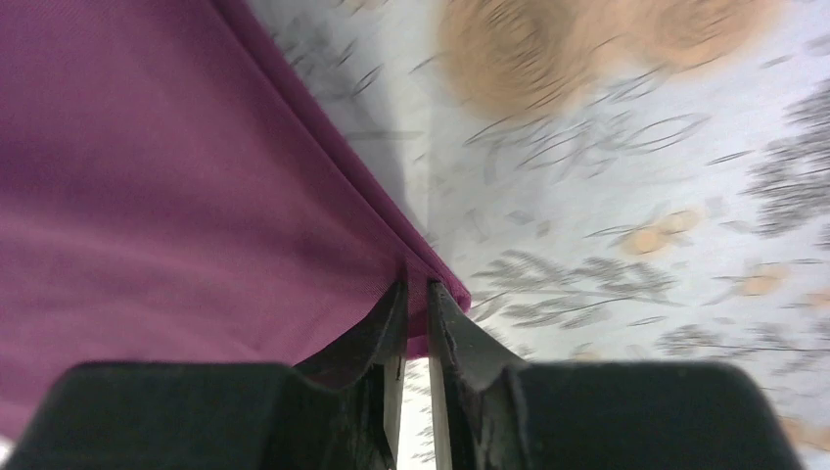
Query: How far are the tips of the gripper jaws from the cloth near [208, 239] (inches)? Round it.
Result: Approx. 3 in.
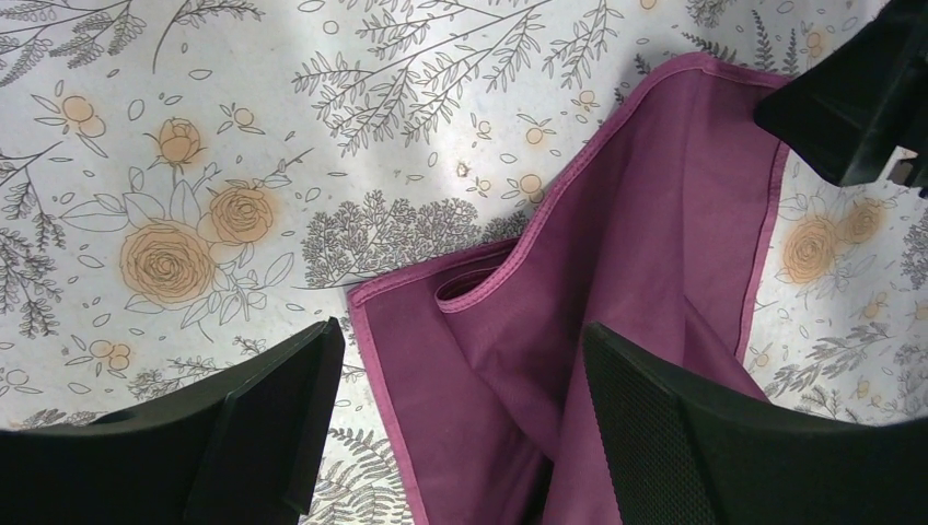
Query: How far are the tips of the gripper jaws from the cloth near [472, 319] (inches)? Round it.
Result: Approx. 3 in.
